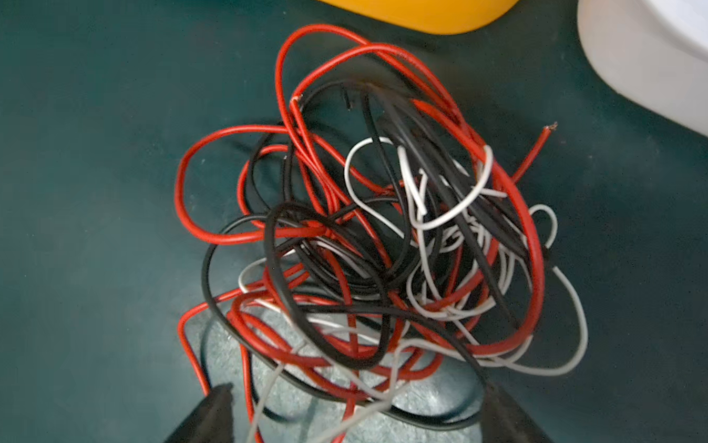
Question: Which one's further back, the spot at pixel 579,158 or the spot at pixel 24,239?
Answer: the spot at pixel 24,239

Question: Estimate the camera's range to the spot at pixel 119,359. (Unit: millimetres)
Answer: approx. 199 mm

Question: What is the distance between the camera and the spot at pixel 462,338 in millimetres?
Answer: approx. 166 mm

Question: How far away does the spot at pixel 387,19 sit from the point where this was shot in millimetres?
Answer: approx. 174 mm

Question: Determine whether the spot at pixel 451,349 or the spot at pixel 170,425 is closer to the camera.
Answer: the spot at pixel 451,349

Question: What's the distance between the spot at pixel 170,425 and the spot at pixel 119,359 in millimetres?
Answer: approx. 45 mm

